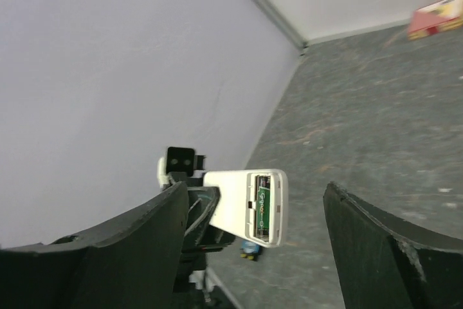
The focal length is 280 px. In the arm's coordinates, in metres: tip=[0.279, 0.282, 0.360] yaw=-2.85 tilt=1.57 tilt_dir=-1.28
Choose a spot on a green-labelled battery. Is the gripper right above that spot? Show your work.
Green-labelled battery: pixel (263, 179)
Where the gripper would land: (445, 297)
Gap right in the picture ≈ -0.022 m
Gap up in the picture ≈ 0.031 m
Picture right, in the arm's axes = (cos(yaw), sin(yaw)) = (cos(-2.85), sin(-2.85)) = (-0.958, -0.287)
Picture up, in the arm's axes = (-sin(yaw), cos(yaw)) = (0.287, -0.958)
Move = gap right × picture right + gap up × picture up = -0.022 × (-0.958, -0.287) + 0.031 × (0.287, -0.958) = (0.030, -0.023) m
Target = tip + move = (0.279, 0.282) + (0.030, -0.023) = (0.309, 0.259) m
Distance to move = √(0.030² + (-0.023)²) = 0.038 m
Lined up (within 0.02 m)? 0.038 ≥ 0.02, so no
